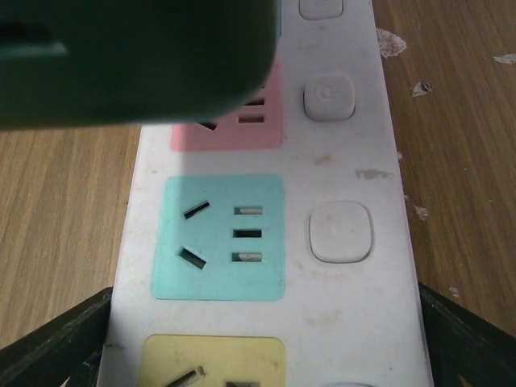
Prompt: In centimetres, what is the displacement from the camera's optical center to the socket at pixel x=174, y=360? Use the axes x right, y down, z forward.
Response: (-1.9, 3.8, 7.2)

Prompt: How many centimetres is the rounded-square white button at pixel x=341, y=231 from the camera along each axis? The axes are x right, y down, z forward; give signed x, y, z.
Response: (2.0, 0.9, 7.9)

